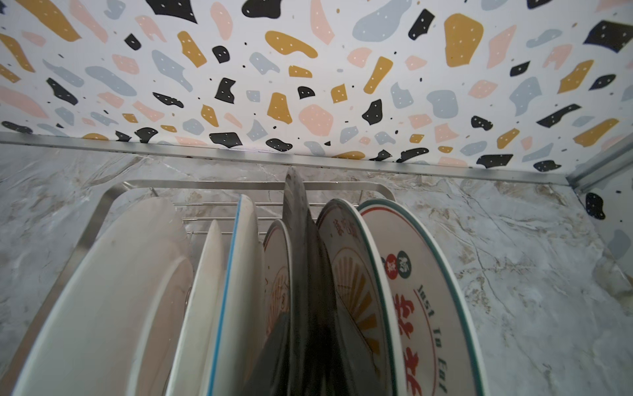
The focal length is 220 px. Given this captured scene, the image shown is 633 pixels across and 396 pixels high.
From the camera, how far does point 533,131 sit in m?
0.357

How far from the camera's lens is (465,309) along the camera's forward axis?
97 mm

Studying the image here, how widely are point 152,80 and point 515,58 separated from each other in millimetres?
495

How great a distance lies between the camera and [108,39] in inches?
11.36

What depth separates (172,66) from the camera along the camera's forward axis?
314 mm

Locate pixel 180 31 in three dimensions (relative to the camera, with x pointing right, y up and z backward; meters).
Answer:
(-0.165, 0.193, -0.278)

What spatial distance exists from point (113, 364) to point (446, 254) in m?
0.365

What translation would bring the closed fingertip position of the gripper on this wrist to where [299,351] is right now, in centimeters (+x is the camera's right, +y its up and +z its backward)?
(-0.3, 0.3, 2.2)

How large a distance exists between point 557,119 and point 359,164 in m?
0.301

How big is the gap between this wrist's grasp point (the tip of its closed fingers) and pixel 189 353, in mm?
70

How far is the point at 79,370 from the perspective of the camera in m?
0.099

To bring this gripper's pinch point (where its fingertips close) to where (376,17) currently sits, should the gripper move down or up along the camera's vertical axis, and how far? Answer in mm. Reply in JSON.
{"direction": "up", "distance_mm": 241}

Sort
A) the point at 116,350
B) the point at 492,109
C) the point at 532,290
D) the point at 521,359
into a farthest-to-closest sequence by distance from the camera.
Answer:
the point at 492,109
the point at 532,290
the point at 521,359
the point at 116,350

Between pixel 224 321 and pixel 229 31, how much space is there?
0.309m

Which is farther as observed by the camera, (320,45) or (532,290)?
(532,290)

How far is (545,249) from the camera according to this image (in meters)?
0.331

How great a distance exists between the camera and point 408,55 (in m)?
0.282

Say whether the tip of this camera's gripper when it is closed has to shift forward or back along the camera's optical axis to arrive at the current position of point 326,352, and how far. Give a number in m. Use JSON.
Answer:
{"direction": "back", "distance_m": 0.018}

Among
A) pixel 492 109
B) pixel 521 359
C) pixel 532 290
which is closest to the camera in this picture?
pixel 521 359

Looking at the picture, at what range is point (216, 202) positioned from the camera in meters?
0.352

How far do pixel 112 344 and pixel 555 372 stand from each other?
0.428 metres

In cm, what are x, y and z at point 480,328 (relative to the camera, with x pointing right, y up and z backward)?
(21.1, -15.4, -27.6)

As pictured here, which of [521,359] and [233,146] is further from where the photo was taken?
[233,146]

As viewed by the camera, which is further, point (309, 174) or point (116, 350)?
point (309, 174)

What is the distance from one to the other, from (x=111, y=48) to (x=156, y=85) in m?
0.059

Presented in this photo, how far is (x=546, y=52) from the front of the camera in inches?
10.52

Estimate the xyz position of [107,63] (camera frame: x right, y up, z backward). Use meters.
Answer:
(-0.290, 0.177, -0.314)
